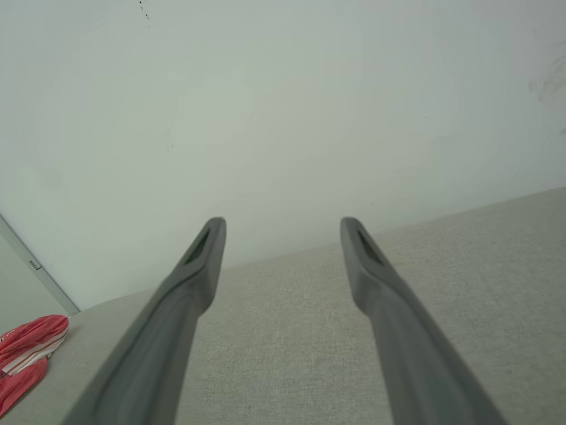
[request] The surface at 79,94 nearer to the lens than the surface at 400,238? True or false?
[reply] false
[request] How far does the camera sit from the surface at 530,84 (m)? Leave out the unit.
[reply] 0.481
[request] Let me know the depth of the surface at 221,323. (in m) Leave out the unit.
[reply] 0.396
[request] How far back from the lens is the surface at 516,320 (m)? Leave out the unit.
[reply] 0.244
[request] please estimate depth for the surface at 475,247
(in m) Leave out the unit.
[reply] 0.344
